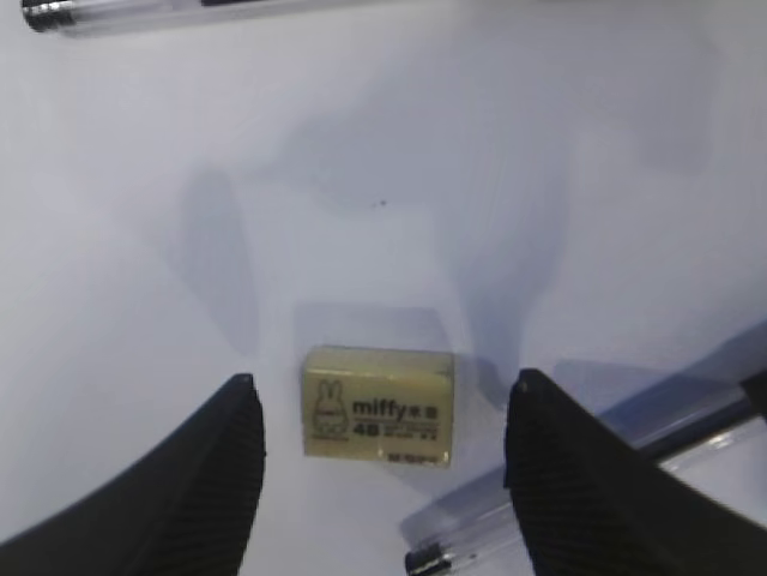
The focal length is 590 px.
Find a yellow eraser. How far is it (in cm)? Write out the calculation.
Position in the image: (378, 403)
Opposite edges: (301, 401), (455, 410)
Size in the image = √((455 − 301)² + (410 − 401)²) = 154 px
Physical size ≈ 3.2 cm
Distance from the camera = focal length × physical size / size in the image = 590 × 3.2 / 154 = 12.3 cm
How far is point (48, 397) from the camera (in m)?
0.151
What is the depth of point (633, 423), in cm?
12.6
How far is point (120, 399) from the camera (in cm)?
14.7
